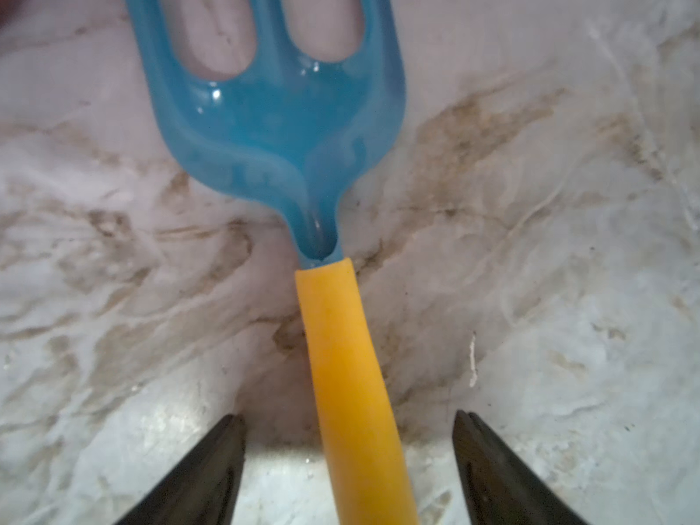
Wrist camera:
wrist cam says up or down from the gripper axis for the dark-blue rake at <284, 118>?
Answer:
In image space, the end effector points at the dark-blue rake at <284, 118> after moving up.
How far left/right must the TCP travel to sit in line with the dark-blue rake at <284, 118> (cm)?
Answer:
The horizontal offset in the image from the tool tip to the dark-blue rake at <284, 118> is 2.1 centimeters left.
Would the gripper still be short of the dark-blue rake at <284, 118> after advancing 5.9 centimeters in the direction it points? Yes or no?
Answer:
No
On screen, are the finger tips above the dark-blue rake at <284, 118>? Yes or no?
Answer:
No.
